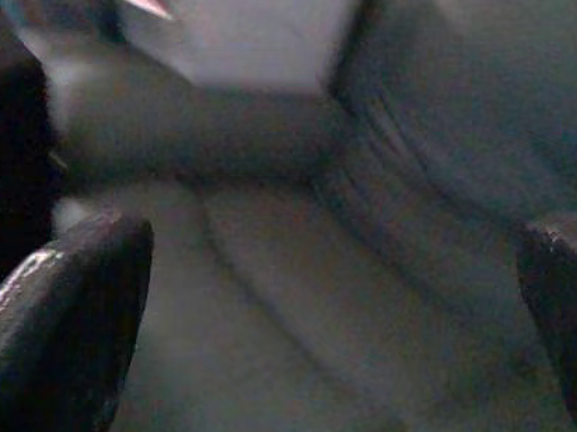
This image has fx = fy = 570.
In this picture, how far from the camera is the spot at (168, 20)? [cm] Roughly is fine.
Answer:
93cm
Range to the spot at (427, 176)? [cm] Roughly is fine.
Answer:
90cm
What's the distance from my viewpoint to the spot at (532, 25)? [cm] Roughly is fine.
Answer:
82cm
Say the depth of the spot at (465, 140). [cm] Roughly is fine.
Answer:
87cm
